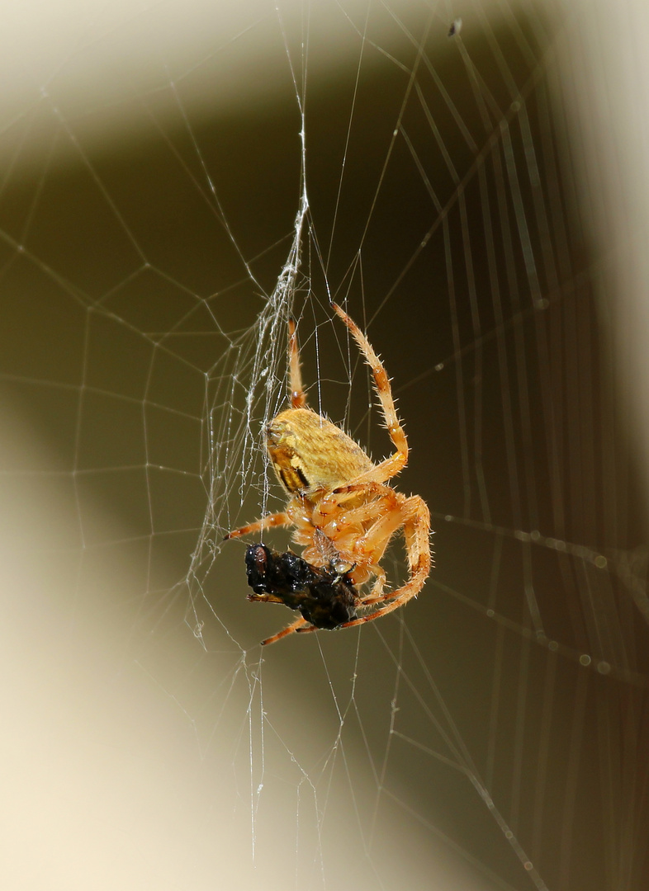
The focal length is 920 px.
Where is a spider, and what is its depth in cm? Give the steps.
Pixel: (340, 499)
Opposite edges: (333, 304), (362, 622)
Size in pixels = sqrt((362 - 333)^2 + (622 - 304)^2) = 319 px
Actual size: about 2.0 cm
Depth = focal length * actual size / size in pixels = 920 * 2.0 / 319 = 5.8 cm
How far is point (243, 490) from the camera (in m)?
0.062
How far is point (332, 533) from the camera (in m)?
0.058
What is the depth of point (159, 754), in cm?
7.7
